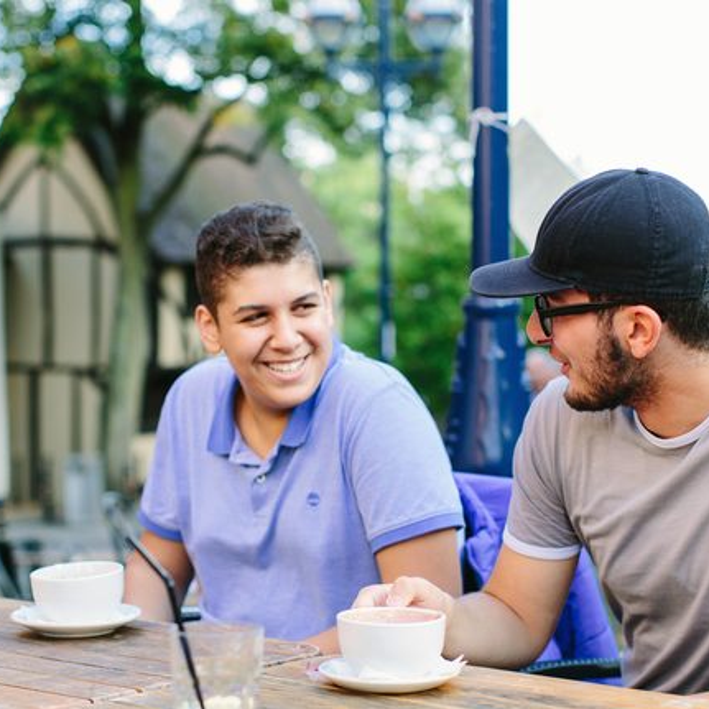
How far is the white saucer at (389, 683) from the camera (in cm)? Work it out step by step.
Edges: (313, 673), (461, 674)
Actual span: about 23.7 cm
Apparent span = sqrt((461 - 313)^2 + (674 - 673)^2) = 148 px
Focal length: about 1490 px
Depth = focal length * actual span / apparent span = 1490 * 23.7 / 148 = 238.6 cm
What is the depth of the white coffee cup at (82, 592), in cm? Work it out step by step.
Edges: (31, 592), (123, 592)
Actual span: about 18.5 cm
Apparent span = 123 - 31 = 92 px
Depth = focal length * actual span / apparent span = 1490 * 18.5 / 92 = 299.6 cm
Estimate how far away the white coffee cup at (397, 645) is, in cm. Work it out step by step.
Edges: (337, 637), (444, 639)
Actual span: about 17.4 cm
Apparent span = sqrt((444 - 337)^2 + (639 - 637)^2) = 107 px
Depth = focal length * actual span / apparent span = 1490 * 17.4 / 107 = 242.3 cm
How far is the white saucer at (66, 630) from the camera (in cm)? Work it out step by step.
Edges: (10, 619), (138, 619)
Actual span: about 25.9 cm
Apparent span = 138 - 10 = 128 px
Depth = focal length * actual span / apparent span = 1490 * 25.9 / 128 = 301.5 cm
